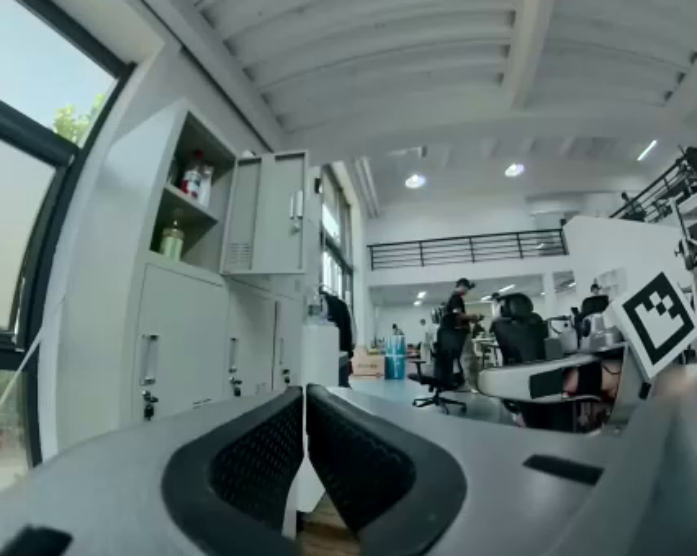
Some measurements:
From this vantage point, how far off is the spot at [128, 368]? 341 mm
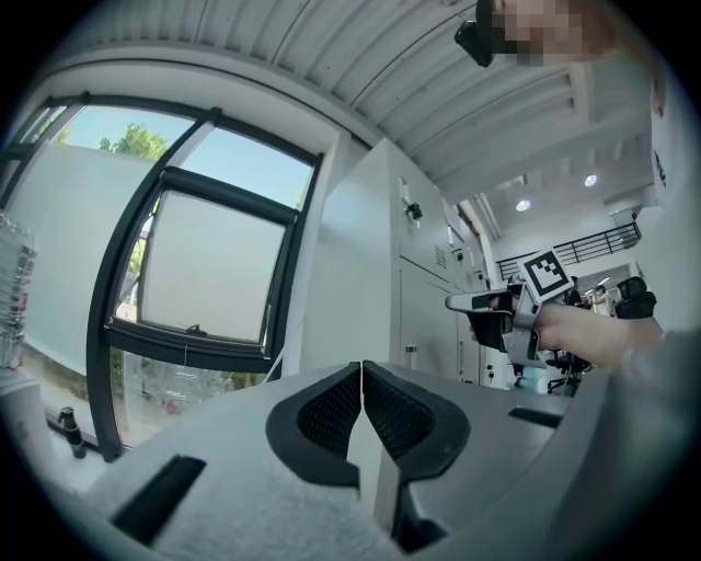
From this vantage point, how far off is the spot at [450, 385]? 70 mm
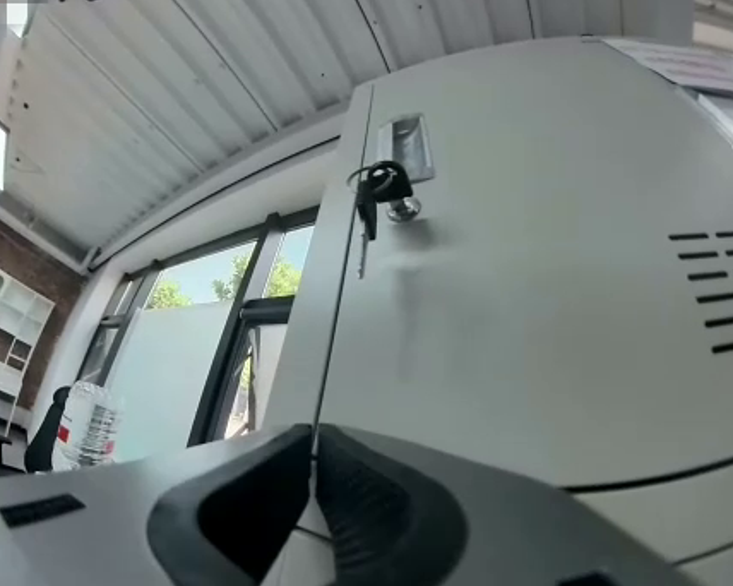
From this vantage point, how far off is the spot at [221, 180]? 1451 mm
